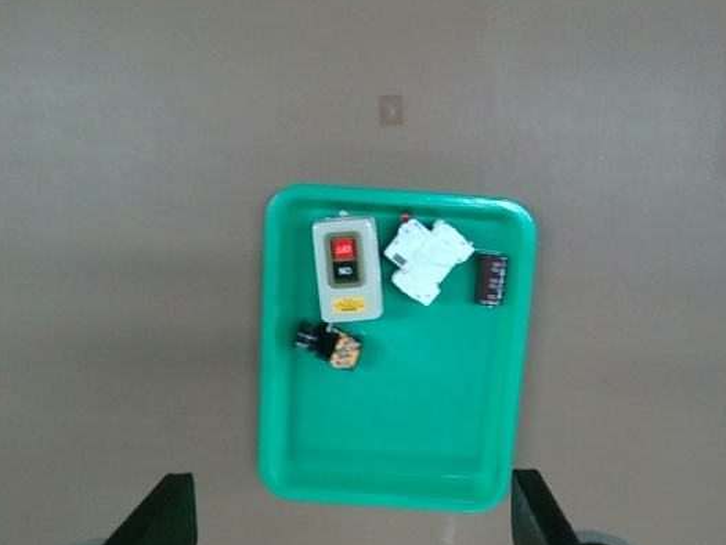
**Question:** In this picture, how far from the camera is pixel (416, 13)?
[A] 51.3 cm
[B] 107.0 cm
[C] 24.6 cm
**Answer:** A

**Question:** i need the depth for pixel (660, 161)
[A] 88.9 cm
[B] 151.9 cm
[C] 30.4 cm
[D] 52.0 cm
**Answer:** D

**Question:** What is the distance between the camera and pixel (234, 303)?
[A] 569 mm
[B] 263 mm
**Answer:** A

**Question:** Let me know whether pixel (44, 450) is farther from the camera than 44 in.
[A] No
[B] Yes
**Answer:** A

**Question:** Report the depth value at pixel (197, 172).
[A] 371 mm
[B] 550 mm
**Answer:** B

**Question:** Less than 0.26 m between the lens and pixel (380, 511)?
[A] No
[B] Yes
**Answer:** A

